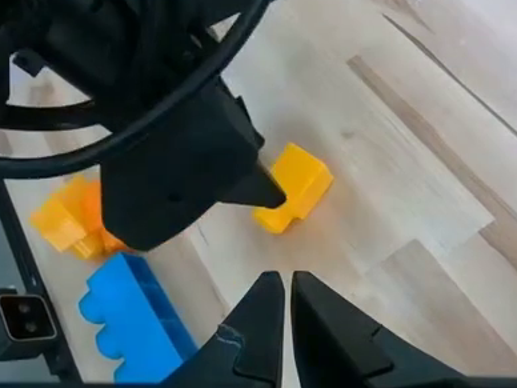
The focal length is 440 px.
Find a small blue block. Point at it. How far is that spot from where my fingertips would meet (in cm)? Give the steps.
Where the fingertips would meet: pixel (294, 293), depth ~ 10.9 cm
Small blue block: pixel (143, 336), depth ~ 30.7 cm
Forward = object depth - fingertip depth = 30.7 - 10.9 = 19.8 cm
Right of the fingertips ~ -8.8 cm
Down from the fingertips ~ 6.4 cm
Distance = sqrt(forward**2 + right**2 + down**2) = sqrt(19.8**2 + (-8.8)**2 + 6.4**2) = 22.6 cm
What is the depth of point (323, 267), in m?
0.30
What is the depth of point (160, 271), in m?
0.35
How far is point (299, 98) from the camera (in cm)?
33.5
